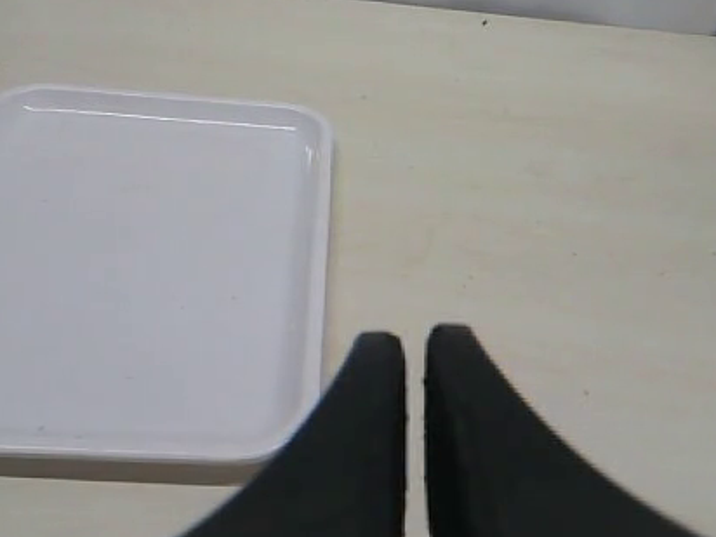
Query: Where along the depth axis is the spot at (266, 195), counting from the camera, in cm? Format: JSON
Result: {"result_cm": 47.8}
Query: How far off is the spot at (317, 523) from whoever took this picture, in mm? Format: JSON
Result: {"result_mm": 70}
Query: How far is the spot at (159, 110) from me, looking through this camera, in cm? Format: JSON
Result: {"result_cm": 53.0}
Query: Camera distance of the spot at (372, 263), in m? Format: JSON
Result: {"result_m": 0.442}
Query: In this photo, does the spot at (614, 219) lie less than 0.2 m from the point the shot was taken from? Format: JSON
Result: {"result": false}
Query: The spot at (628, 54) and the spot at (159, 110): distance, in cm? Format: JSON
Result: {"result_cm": 38.4}
